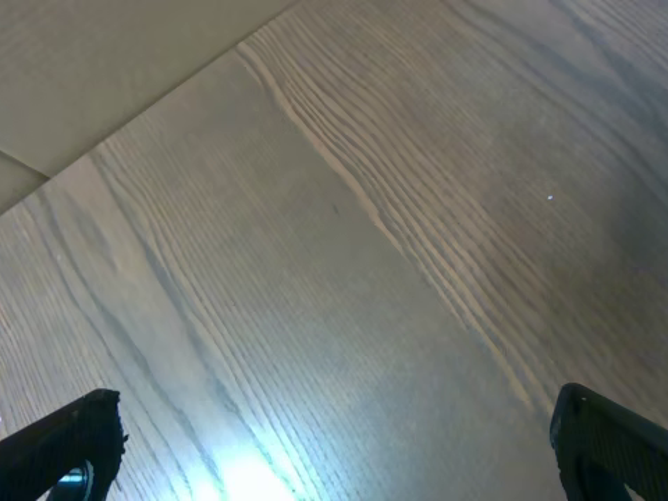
Question: Which is closer: the surface at x=358, y=461, the surface at x=468, y=148?
Answer: The surface at x=358, y=461

Question: Which is closer: the surface at x=131, y=407, the surface at x=0, y=244?
Answer: The surface at x=131, y=407

Question: Estimate, in the real 3D scene, the distance from the surface at x=468, y=135 to the surface at x=0, y=244.
Answer: ~478 millimetres

Question: depth of the surface at x=167, y=348
Answer: ~400 millimetres

Question: What distance separates the surface at x=167, y=348 from the surface at x=131, y=407?
Answer: ~58 millimetres

Question: What is the distance between the camera and the surface at x=468, y=135?
Answer: ~418 millimetres

